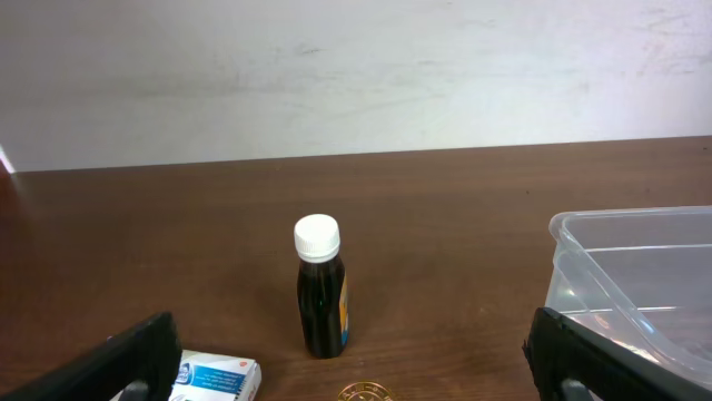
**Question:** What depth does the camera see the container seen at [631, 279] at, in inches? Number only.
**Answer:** 11.7

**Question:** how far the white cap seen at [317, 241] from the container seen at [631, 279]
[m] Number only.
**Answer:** 0.264

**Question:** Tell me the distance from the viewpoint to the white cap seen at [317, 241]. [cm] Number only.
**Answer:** 23.6

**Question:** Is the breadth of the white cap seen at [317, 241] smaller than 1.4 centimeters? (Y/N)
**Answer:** N

